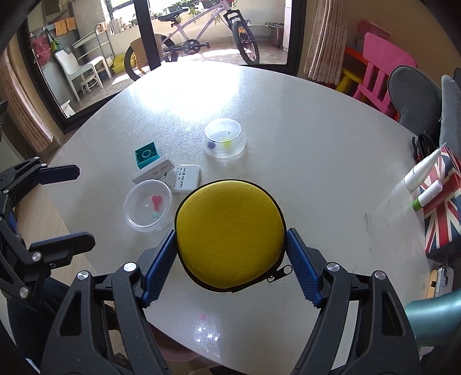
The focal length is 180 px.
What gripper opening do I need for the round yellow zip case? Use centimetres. 7.3 centimeters.
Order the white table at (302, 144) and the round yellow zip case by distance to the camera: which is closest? The round yellow zip case.
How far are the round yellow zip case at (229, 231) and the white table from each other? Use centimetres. 19.2 centimeters.
